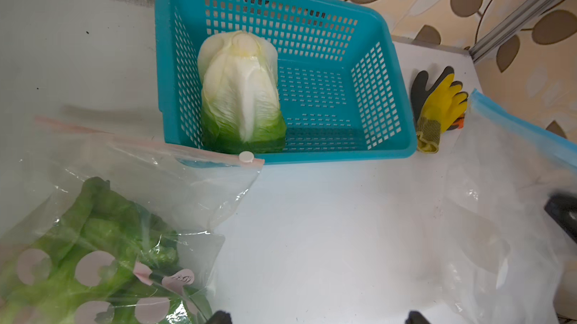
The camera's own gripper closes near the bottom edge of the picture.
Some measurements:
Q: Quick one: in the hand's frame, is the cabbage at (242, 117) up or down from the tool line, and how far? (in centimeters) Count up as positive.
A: 3.5
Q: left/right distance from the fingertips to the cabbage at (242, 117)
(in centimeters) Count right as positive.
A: -8.4
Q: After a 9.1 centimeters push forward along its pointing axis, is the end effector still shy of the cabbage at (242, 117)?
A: Yes.
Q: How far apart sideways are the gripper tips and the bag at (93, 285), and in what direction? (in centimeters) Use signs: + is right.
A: -18.5
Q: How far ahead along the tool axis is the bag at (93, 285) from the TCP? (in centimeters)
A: 7.8
